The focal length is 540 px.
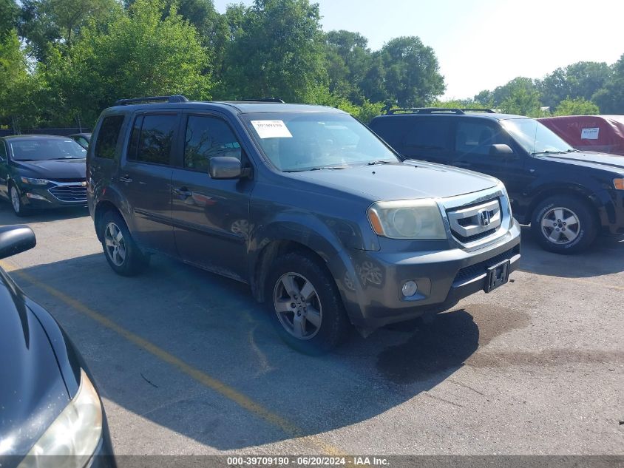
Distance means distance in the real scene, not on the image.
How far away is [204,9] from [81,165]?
126 feet

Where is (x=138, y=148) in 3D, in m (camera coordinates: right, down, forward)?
(-1.84, -0.91, 5.70)

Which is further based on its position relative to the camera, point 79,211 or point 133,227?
point 79,211

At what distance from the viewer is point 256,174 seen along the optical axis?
172 inches

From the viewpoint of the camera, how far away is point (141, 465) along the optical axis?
113 inches

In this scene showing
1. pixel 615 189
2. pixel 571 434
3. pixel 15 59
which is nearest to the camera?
pixel 571 434

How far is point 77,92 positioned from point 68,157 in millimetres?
8809

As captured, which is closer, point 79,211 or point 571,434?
point 571,434

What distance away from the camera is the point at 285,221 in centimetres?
404

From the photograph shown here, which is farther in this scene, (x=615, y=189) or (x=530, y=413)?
(x=615, y=189)

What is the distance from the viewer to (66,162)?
436 inches

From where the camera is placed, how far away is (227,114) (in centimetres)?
474

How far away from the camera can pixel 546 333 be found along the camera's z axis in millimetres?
4478

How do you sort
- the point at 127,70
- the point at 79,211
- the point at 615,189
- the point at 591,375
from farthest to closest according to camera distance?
the point at 127,70, the point at 79,211, the point at 615,189, the point at 591,375

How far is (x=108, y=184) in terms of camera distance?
6.08 metres

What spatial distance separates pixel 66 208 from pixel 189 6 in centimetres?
3741

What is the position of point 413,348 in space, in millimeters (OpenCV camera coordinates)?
(797, 899, 4212)

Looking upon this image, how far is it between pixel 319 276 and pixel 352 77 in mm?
76621

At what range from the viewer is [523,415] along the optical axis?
3.28 metres

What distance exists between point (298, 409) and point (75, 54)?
21.9m

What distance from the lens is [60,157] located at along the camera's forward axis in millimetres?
11551

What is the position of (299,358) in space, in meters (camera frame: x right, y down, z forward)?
(-0.09, 0.95, 4.08)

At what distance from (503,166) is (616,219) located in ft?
5.28
